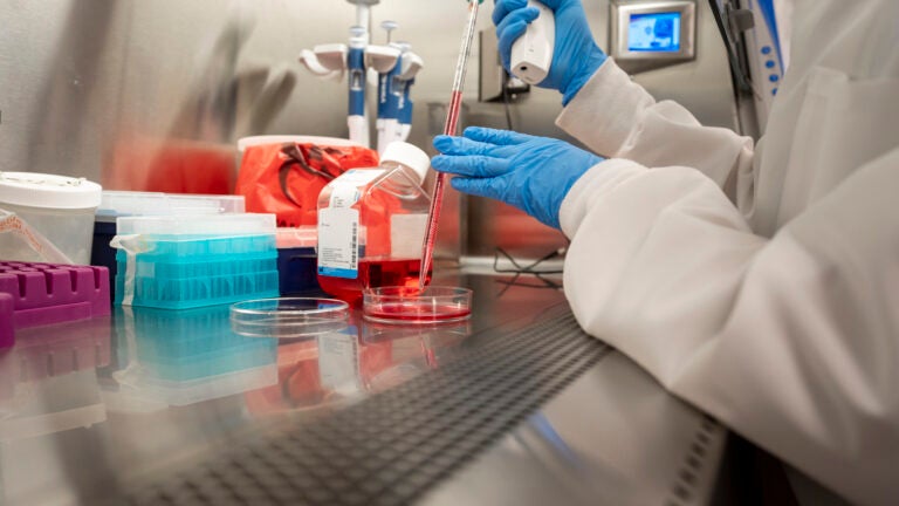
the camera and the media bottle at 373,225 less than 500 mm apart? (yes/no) no
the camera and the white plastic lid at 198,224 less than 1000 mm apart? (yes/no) yes
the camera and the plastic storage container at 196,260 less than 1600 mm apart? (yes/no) yes
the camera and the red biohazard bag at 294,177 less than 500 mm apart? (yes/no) no
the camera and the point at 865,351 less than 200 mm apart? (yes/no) no
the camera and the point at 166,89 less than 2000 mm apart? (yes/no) yes
